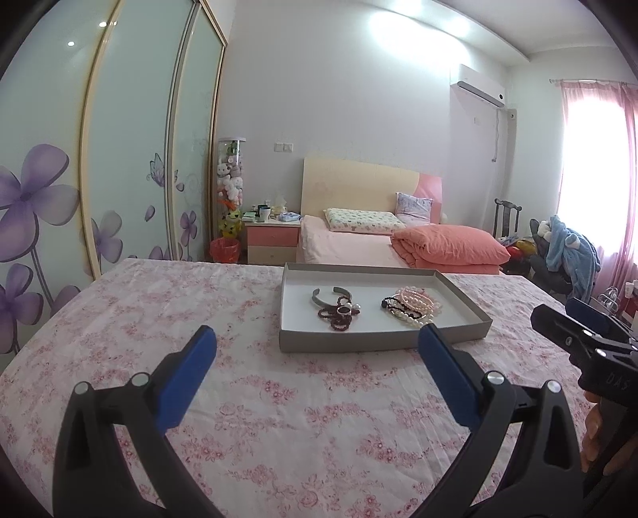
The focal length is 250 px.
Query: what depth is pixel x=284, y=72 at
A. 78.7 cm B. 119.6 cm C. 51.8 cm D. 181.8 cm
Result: D
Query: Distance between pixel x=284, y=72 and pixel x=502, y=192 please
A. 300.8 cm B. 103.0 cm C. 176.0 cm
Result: A
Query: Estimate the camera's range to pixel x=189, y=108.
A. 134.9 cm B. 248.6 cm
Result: A
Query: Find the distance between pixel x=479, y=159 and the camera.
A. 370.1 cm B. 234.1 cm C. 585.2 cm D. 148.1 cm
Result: B
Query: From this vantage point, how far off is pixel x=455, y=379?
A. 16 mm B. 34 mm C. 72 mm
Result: C
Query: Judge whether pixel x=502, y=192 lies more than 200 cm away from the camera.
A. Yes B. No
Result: A
